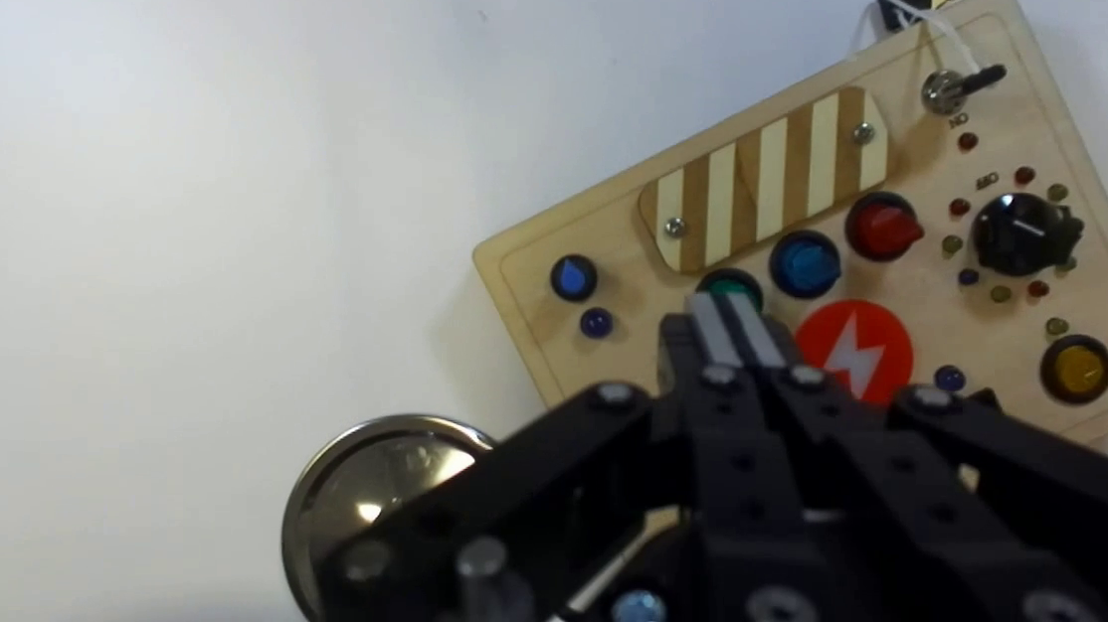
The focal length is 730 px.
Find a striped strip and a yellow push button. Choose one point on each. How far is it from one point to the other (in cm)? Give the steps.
Striped strip: at (769, 180), depth ~ 22.9 cm
Yellow push button: at (1078, 371), depth ~ 22.7 cm
Offset in the image plane ~ 11.3 cm
Depth offset = 22.9 - 22.7 = 0.2 cm
Total distance = sqrt(offset in the image plane**2 + depth offset**2) = sqrt(11.3**2 + 0.2**2) = 11.3 cm
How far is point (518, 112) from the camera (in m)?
0.267
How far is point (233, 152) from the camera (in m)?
0.273
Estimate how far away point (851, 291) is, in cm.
23.0
